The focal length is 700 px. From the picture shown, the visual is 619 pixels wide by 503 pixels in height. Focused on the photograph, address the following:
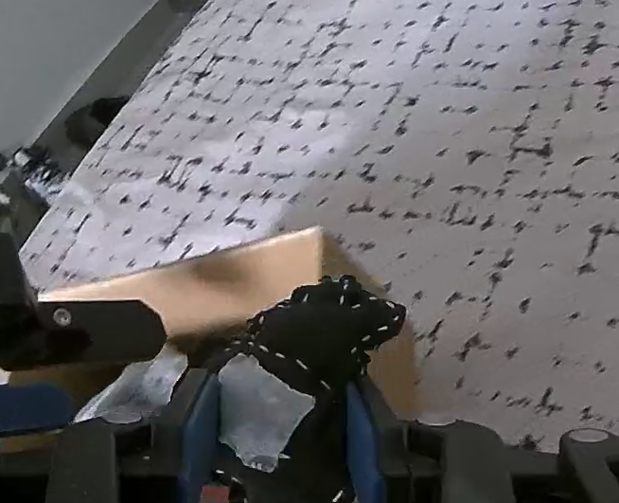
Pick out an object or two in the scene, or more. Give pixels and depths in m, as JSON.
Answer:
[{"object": "box", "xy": [222, 282], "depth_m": 0.281}]

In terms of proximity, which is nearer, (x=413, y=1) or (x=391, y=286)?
(x=391, y=286)

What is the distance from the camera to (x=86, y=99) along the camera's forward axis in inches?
61.76

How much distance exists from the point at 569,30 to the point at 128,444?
0.401 metres

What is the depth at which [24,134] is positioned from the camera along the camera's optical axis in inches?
58.11

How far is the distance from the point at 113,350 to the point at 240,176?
0.915 ft

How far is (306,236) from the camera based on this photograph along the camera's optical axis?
257 millimetres

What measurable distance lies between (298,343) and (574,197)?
0.229m

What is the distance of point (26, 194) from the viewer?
4.529ft

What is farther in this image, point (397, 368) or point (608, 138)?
point (608, 138)

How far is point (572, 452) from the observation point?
83 millimetres

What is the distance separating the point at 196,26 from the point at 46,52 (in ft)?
3.449

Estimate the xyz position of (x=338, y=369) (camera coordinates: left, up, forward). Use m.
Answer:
(-0.006, -0.023, 0.135)

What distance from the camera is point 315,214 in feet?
1.299

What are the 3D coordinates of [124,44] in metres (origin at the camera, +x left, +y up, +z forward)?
(0.455, 0.509, 1.651)

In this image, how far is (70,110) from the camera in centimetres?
153.5

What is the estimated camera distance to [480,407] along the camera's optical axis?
0.923 ft

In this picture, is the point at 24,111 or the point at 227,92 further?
the point at 24,111
